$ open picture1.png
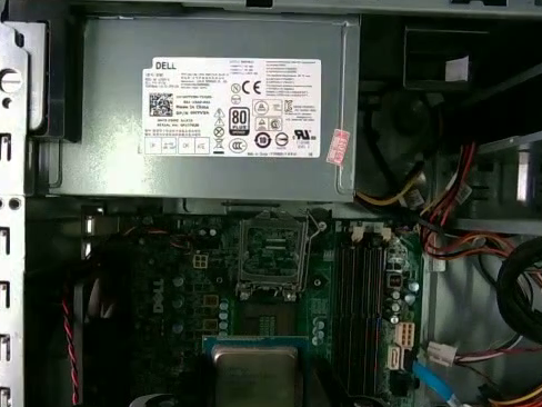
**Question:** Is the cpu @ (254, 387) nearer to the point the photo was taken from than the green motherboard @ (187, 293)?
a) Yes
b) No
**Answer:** a

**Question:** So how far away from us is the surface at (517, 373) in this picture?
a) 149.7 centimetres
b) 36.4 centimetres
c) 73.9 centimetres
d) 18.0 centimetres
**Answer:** b

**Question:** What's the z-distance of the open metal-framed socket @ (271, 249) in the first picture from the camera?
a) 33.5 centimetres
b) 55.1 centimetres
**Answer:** a

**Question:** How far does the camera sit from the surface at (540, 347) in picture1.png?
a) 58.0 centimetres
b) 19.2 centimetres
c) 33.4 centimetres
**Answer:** c

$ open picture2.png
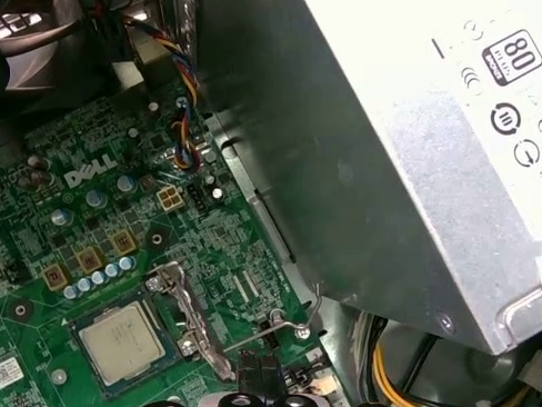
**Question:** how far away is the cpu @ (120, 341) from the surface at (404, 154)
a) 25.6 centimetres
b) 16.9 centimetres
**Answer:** b

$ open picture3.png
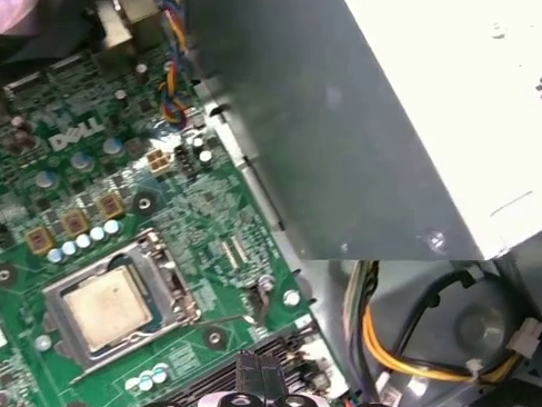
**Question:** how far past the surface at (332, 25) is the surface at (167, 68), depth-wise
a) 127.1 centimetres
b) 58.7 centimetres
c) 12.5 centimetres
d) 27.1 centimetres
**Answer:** c

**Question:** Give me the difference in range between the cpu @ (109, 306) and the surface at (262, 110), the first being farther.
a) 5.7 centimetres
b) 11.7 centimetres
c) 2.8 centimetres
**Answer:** c

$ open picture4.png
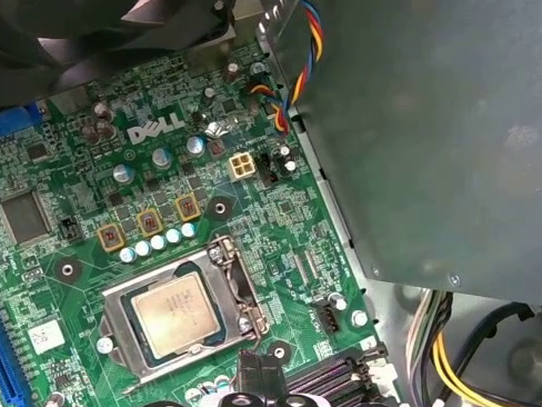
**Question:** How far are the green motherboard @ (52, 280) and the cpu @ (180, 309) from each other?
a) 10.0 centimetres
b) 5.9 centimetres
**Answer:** b

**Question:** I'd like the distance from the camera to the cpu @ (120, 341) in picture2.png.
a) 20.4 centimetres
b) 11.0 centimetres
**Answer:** a

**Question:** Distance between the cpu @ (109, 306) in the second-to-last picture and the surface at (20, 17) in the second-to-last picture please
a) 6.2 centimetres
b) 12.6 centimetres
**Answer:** b

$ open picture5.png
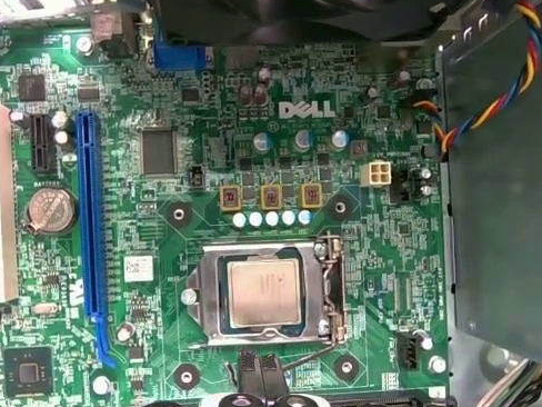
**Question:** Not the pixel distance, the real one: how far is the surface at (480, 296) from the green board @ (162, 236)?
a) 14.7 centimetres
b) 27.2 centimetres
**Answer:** a

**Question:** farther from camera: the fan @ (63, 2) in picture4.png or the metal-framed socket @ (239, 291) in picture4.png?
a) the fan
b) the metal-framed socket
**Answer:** b

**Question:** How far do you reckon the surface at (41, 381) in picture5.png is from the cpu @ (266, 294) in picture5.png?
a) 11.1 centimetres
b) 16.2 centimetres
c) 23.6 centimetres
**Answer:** a

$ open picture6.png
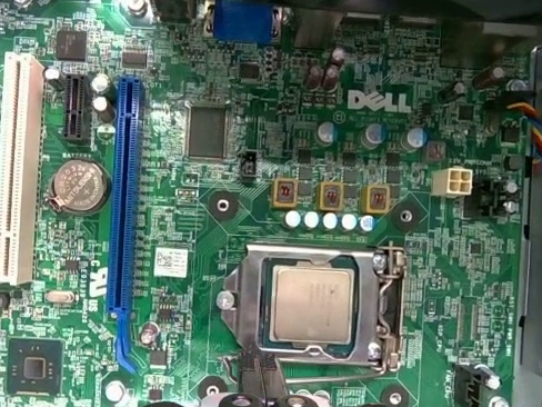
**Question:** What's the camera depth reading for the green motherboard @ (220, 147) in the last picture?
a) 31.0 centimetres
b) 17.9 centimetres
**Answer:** b

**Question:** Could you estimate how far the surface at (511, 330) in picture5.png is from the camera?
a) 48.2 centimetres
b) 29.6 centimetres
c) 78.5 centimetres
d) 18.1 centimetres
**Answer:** d

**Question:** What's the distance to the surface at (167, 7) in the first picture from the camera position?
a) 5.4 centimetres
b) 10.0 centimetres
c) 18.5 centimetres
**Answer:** c

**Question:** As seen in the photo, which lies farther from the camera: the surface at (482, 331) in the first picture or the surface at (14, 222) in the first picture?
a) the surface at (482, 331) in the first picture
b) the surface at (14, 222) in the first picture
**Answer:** a

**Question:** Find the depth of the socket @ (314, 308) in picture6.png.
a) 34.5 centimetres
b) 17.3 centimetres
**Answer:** b

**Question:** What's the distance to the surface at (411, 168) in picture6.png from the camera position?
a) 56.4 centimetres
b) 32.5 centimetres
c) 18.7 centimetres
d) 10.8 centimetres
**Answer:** c

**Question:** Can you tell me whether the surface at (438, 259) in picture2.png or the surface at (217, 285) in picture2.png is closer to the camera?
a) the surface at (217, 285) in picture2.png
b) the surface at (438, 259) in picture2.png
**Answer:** b

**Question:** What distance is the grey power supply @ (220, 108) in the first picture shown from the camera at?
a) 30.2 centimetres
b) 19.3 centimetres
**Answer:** b

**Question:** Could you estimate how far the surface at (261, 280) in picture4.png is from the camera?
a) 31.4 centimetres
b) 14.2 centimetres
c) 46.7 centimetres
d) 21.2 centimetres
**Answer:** d

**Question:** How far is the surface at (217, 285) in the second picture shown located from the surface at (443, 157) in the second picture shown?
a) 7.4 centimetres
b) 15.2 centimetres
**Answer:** b

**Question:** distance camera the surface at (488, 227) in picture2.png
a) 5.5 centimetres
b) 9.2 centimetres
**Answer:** b

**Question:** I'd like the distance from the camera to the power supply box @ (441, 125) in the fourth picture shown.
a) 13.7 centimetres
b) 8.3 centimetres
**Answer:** a

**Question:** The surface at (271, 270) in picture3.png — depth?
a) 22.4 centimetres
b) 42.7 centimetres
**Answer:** a

